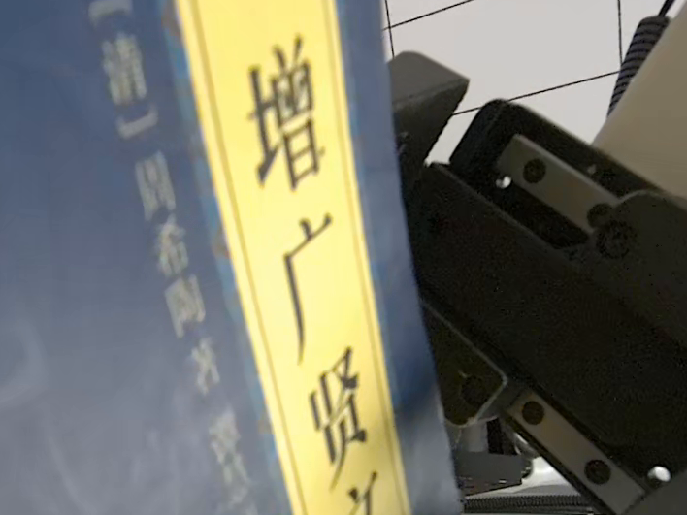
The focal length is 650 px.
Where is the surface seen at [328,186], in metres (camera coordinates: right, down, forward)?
(-0.002, -0.007, 0.080)

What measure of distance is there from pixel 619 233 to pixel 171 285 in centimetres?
13.4

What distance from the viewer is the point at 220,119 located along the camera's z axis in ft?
0.210

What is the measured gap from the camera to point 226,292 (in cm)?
6.5

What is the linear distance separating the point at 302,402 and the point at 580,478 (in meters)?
0.122

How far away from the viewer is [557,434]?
183 millimetres

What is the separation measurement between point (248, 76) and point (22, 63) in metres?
0.025

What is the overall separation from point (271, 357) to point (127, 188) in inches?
1.08

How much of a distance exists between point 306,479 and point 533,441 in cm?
11.7

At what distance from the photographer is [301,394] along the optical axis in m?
0.082

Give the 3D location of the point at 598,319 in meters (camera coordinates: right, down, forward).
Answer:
(0.055, 0.015, 0.175)

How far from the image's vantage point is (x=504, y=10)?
64.2cm

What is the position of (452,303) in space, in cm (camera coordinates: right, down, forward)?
(2.7, 1.3, 19.8)

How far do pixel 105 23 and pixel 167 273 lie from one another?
0.020 meters

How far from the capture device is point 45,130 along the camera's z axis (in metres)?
0.048

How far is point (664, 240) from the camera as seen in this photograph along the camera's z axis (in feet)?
0.543

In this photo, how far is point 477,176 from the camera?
200mm

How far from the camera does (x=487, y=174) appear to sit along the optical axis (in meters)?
0.200
